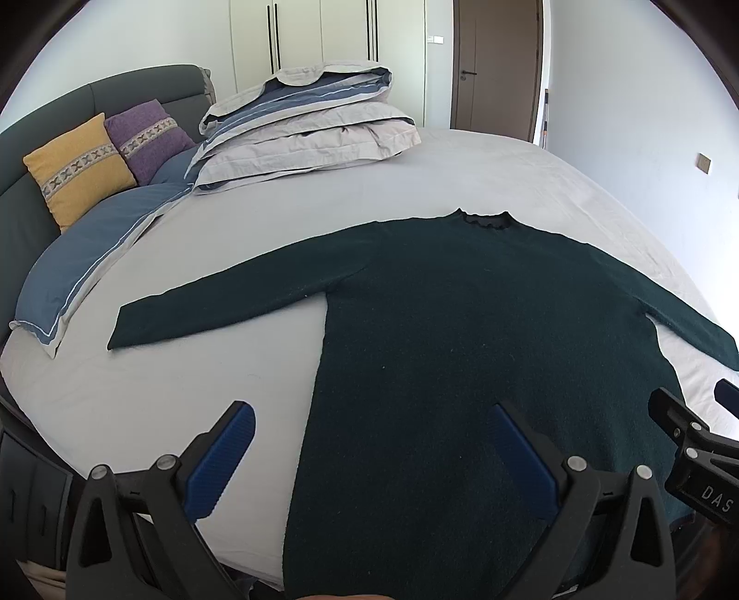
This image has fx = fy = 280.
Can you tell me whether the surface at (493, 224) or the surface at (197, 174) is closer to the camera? surface at (493, 224)
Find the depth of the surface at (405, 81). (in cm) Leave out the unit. 191.0
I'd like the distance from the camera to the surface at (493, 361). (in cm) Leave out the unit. 26.6
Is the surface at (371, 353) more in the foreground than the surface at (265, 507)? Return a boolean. false
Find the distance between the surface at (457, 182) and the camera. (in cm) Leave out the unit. 63.8
